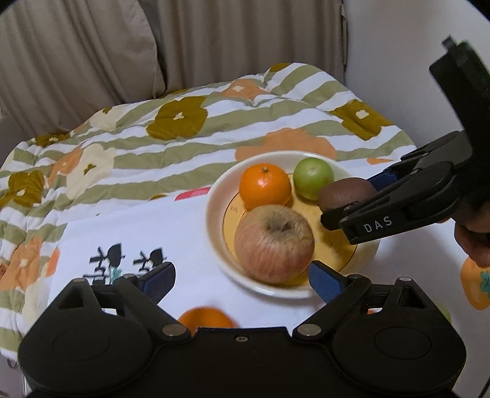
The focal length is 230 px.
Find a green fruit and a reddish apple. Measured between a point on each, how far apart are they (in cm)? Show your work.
Green fruit: at (313, 177), depth ≈ 25.3 cm
Reddish apple: at (274, 243), depth ≈ 17.8 cm
Offset across the image ≈ 8.6 cm
Depth offset = 25.3 − 17.8 = 7.5 cm
Total distance = √(offset across the image² + depth offset²) = √(8.6² + 7.5²) = 11.4 cm
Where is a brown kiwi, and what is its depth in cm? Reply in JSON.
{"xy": [344, 193], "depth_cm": 19.7}
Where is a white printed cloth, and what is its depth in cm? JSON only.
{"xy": [128, 238], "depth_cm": 28.4}
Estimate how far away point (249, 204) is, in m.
0.257
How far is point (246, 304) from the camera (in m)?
0.215
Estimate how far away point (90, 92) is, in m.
0.927
